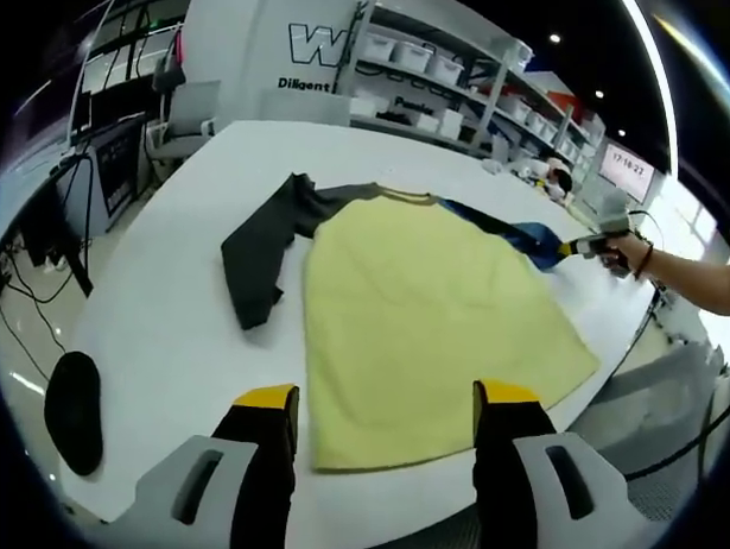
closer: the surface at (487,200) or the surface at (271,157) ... The surface at (271,157)
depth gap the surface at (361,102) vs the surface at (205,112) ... 40 cm
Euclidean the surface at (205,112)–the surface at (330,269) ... 211 cm
